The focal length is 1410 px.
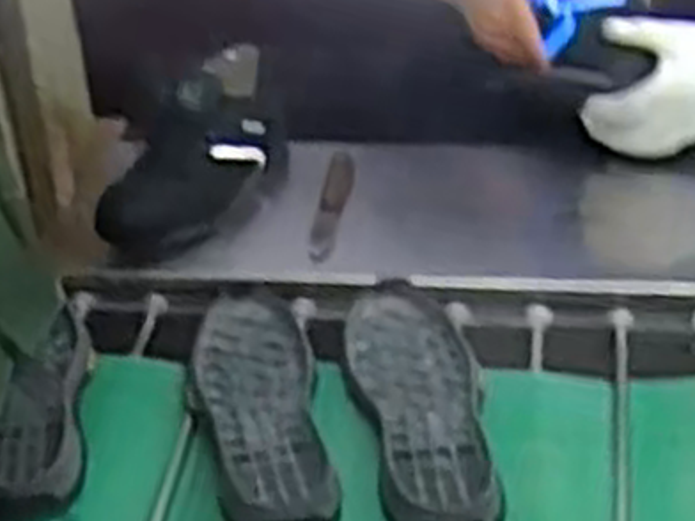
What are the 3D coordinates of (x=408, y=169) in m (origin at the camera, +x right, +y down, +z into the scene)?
(0.061, -0.092, 1.439)

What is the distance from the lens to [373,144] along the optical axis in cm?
143.4

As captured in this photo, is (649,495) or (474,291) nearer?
(649,495)

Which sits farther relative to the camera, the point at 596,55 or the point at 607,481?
the point at 596,55

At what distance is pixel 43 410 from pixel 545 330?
436mm

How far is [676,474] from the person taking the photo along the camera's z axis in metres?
1.072

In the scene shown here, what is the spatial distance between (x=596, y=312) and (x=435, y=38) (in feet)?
1.249

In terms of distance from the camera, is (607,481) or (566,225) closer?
(607,481)

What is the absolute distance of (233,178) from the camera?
135.8 cm

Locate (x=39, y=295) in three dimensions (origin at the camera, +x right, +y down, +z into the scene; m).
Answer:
(-0.274, 0.031, 1.240)

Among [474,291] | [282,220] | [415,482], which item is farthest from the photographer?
[282,220]

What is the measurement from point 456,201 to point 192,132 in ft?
0.935

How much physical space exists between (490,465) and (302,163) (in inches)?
17.92

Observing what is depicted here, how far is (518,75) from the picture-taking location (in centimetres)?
142.1

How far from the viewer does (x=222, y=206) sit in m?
1.355

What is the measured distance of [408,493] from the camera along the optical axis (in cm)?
104.7

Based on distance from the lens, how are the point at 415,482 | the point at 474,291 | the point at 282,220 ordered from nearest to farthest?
the point at 415,482
the point at 474,291
the point at 282,220

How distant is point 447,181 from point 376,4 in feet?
0.665

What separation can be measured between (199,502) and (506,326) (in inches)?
12.80

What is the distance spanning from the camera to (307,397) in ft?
3.796

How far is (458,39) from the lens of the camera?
1478 mm

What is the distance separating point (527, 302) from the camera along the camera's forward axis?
49.39 inches

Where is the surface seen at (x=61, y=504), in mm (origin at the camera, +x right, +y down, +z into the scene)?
(-223, 190, 1082)
